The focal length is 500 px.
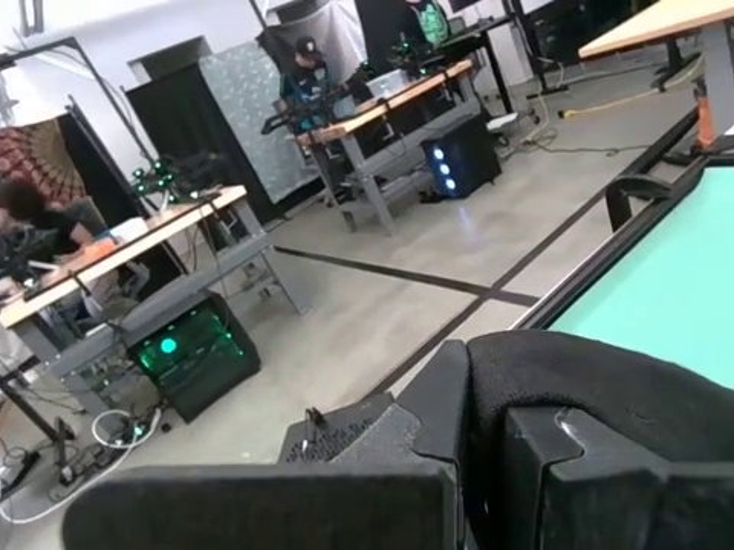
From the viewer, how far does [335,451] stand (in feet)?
3.04

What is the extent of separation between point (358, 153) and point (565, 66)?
239.4 centimetres

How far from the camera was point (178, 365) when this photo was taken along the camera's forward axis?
2579 mm

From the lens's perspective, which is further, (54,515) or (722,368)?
(54,515)

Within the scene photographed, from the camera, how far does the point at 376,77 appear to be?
377.1 cm

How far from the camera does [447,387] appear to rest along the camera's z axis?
8.0 cm

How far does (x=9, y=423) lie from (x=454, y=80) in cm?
374.5

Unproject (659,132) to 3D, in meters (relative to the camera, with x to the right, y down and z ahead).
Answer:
(1.872, -0.916, 2.963)

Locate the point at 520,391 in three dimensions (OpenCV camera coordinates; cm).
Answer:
(2.4, 1.9, 7.6)

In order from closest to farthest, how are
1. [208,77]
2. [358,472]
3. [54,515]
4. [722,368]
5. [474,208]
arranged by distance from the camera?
[358,472] → [722,368] → [54,515] → [474,208] → [208,77]

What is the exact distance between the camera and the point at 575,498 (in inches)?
1.88

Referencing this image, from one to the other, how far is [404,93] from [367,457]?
143.05 inches

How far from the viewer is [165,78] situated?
4599 mm

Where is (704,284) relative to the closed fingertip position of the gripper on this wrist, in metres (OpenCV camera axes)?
(0.317, -0.010, 0.353)

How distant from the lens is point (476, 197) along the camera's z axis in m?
3.51

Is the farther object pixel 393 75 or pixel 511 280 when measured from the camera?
pixel 393 75

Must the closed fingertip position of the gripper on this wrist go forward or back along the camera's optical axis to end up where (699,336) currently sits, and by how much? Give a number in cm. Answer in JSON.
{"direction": "forward", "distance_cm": 30.5}

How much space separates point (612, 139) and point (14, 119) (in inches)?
163.95

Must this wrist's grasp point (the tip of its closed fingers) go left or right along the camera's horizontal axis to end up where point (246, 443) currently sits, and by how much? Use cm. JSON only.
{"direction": "left", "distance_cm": 53.4}

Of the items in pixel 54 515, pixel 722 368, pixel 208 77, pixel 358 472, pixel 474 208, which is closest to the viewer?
pixel 358 472

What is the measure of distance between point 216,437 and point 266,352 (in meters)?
0.65

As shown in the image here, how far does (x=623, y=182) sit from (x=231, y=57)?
4.86 meters

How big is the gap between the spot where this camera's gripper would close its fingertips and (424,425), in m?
0.04

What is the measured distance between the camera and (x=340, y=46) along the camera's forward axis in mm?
4182

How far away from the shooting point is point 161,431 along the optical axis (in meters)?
2.63

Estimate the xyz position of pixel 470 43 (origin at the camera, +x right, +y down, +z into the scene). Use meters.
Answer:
(0.826, -1.841, 3.853)

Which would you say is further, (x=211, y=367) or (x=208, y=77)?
(x=208, y=77)
